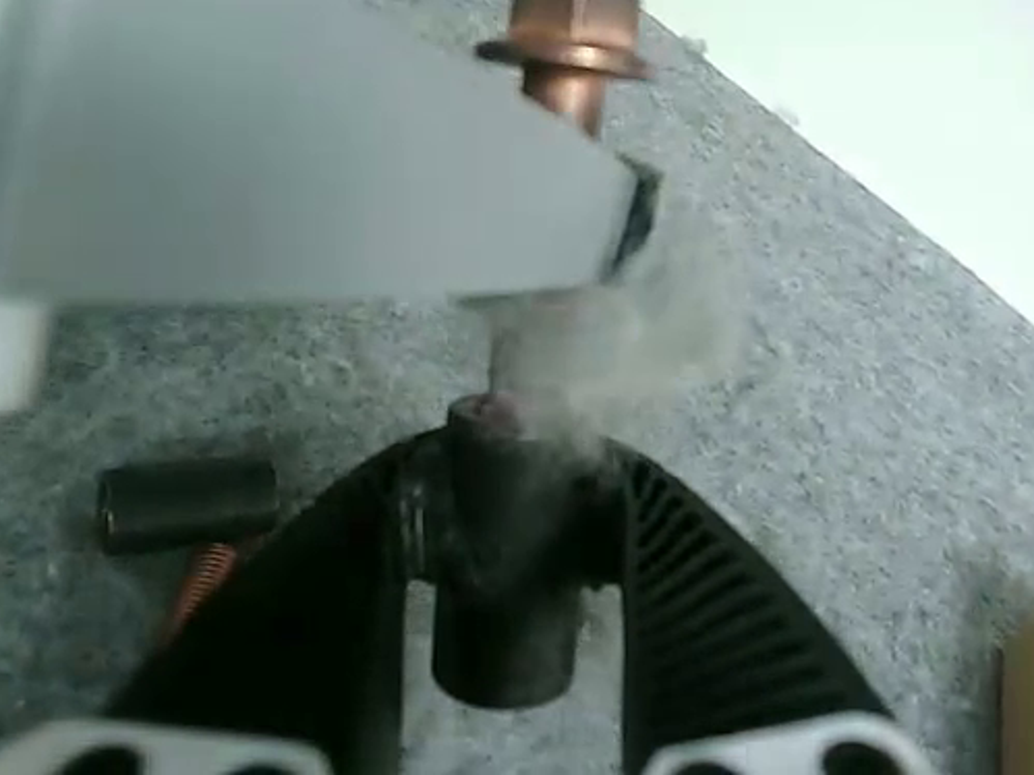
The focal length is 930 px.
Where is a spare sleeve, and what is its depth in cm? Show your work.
Position in the image: (185, 506)
Edges: (184, 460), (191, 545)
Size in the image = sqrt((191 - 184)^2 + (545 - 460)^2) = 85 px
Physical size ≈ 1.8 cm
Depth = focal length * physical size / size in the image = 930 * 1.8 / 85 = 19.7 cm
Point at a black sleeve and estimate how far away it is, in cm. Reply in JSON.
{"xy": [500, 612], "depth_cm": 10.6}
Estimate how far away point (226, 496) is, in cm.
20.0
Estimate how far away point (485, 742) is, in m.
0.199
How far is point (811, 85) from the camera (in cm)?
47.4
